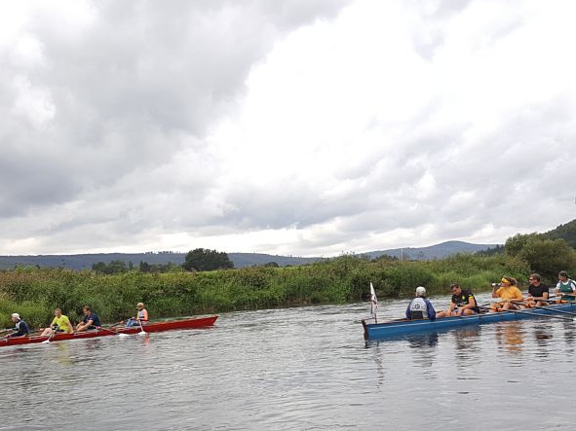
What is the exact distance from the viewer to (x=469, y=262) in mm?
59482

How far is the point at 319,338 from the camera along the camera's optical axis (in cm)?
2269

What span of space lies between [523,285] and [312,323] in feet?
111

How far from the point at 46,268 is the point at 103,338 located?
68.4 ft

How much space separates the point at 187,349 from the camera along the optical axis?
21.6 m

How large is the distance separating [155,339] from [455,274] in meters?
34.5

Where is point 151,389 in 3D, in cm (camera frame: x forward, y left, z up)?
(1390, 293, -375)

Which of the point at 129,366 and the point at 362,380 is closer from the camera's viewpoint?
the point at 362,380

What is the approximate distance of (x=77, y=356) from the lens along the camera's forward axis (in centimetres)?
2185

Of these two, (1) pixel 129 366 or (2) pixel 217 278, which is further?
(2) pixel 217 278

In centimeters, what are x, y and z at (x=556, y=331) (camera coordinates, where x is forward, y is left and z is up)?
(2040, -847, -367)

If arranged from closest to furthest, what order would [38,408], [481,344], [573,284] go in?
[38,408] < [481,344] < [573,284]

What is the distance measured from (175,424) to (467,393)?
500cm

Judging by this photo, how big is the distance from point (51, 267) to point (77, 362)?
1163 inches

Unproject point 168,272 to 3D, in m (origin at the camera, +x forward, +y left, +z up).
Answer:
(47.34, 8.70, -4.20)

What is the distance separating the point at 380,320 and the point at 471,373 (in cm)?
1481

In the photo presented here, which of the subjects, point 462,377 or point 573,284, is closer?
point 462,377

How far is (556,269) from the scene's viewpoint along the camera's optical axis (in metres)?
61.9

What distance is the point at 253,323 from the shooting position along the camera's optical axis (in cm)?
3156

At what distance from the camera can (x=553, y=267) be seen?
202 ft

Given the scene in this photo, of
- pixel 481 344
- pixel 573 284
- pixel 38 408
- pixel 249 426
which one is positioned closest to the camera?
pixel 249 426

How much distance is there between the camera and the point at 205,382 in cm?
1435

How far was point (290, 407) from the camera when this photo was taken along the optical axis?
11.1 meters
